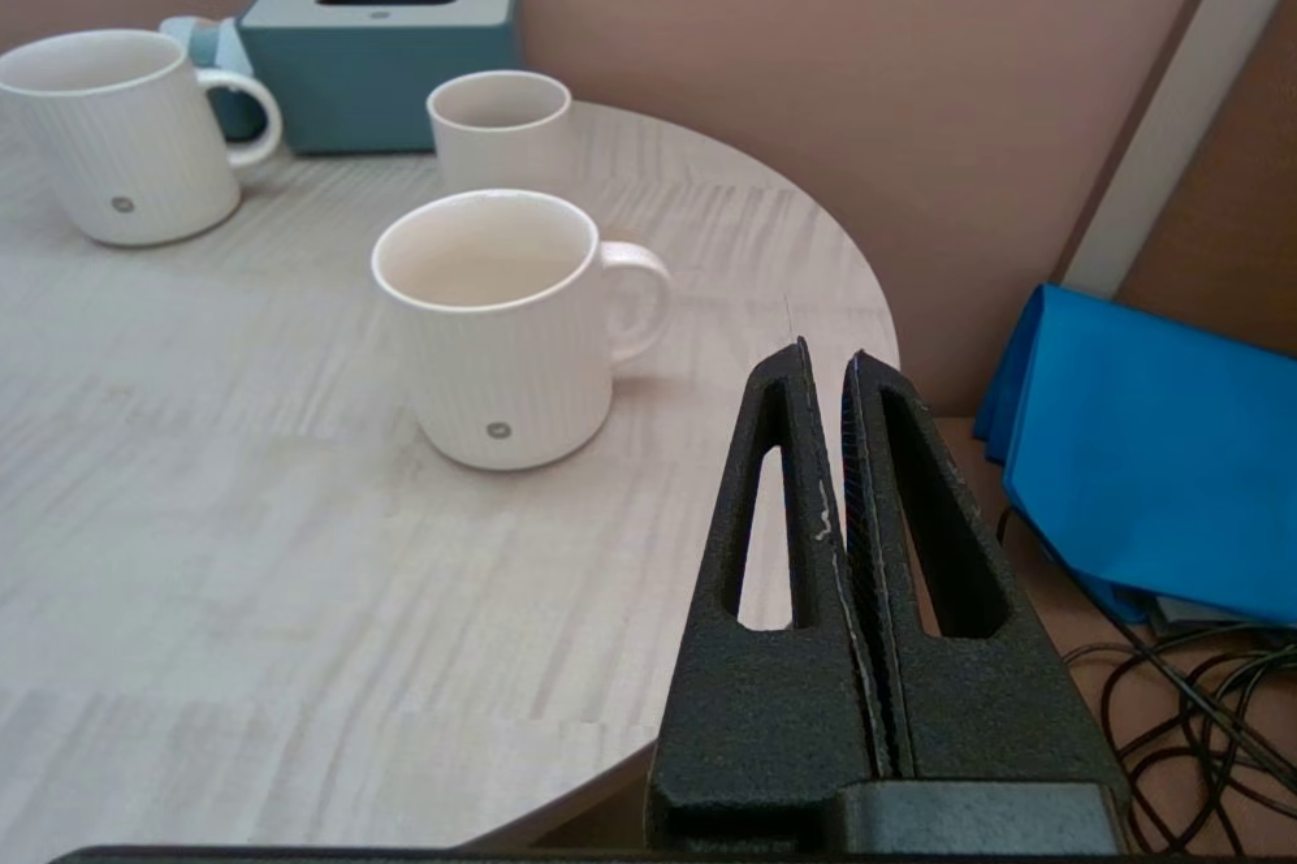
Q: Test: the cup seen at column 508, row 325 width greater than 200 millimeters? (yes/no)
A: No
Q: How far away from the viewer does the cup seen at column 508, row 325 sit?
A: Around 32.7 centimeters
